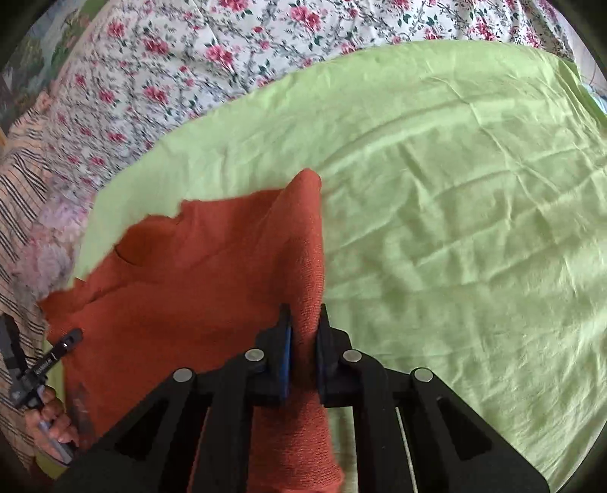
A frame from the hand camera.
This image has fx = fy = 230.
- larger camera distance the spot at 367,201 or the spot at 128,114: the spot at 128,114
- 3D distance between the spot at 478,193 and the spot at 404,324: 10 centimeters
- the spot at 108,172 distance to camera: 44 centimeters
